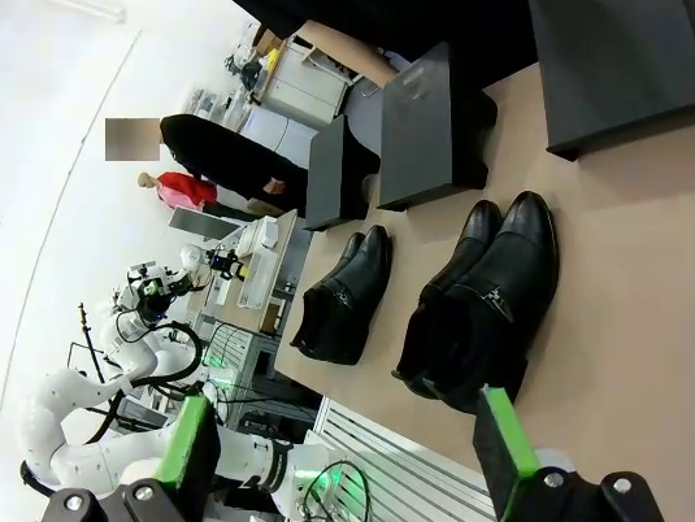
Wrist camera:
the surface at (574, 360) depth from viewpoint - 0.44 m
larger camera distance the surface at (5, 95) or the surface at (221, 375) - The surface at (5, 95)
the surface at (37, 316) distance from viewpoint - 4.18 m
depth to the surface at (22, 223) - 4.09 m
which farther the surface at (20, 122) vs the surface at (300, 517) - The surface at (20, 122)
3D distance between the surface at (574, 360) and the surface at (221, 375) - 1.89 m
